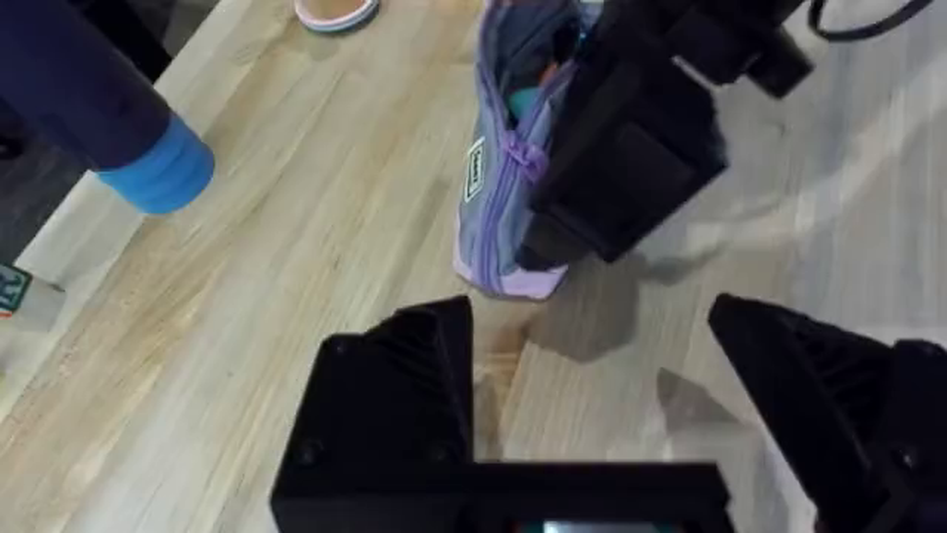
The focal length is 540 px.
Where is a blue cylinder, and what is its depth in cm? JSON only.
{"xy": [156, 154], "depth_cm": 38.7}
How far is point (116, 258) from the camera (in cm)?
41.4
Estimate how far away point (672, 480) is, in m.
0.118
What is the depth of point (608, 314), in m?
0.336
